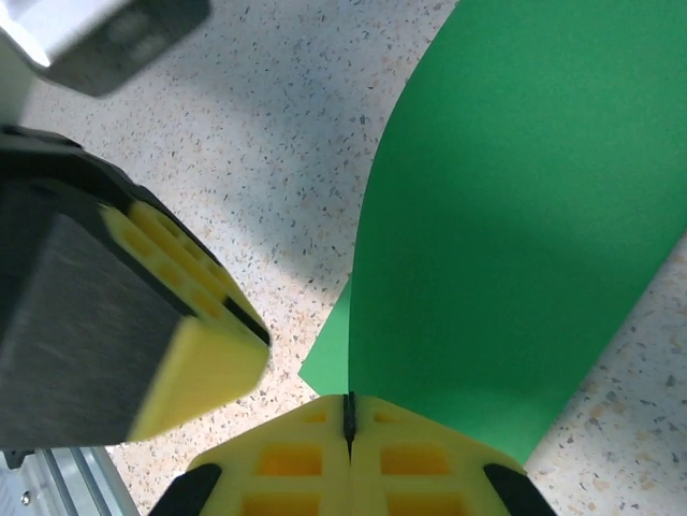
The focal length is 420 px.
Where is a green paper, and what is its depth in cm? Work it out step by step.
Pixel: (526, 201)
Endpoints: (382, 139), (665, 257)
Span in the image = √((665 − 382)² + (257 − 139)²) = 307 px
Physical span ≈ 11.2 cm
Distance from the camera = focal length × physical span / span in the image = 420 × 11.2 / 307 = 15.3 cm
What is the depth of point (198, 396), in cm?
10.6
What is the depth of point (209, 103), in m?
0.27
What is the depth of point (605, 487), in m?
0.12
